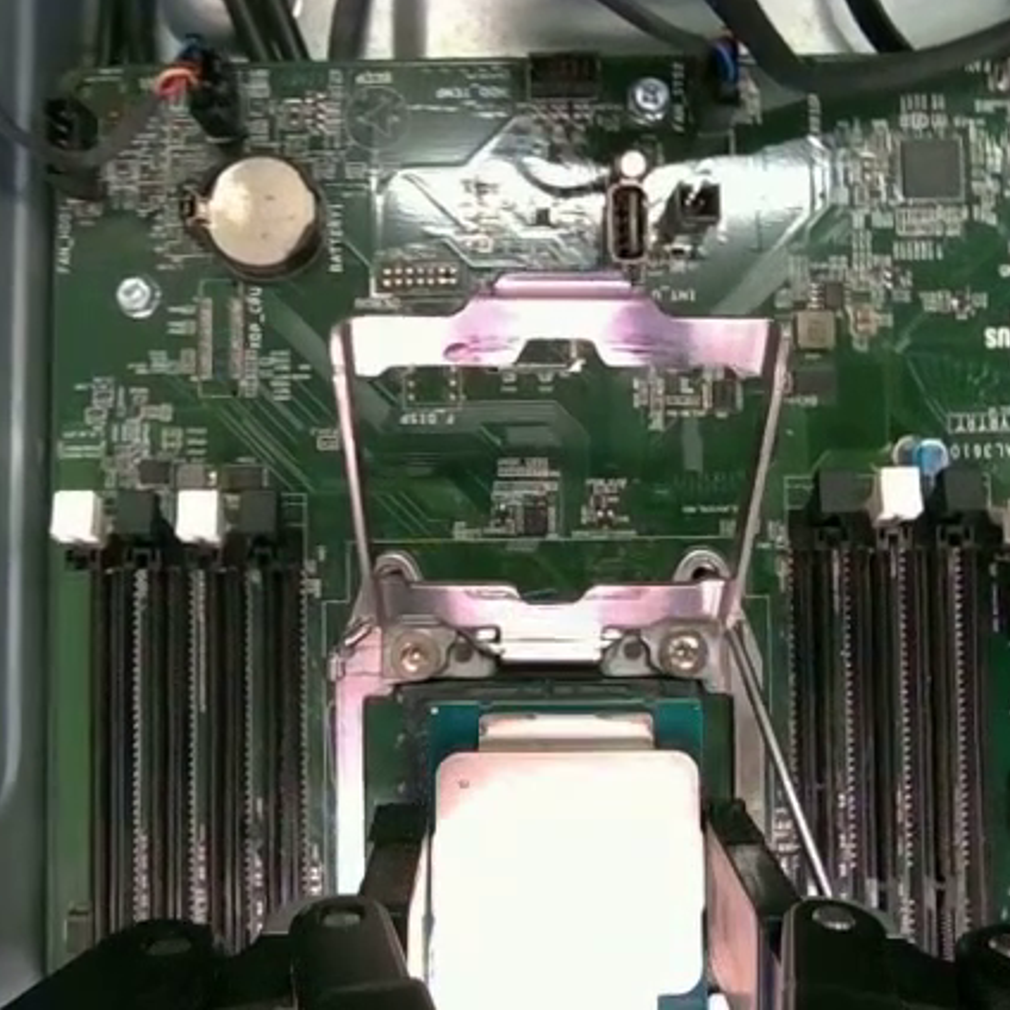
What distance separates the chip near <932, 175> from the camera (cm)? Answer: ~17.4 cm
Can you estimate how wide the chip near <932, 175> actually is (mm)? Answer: ~12 mm
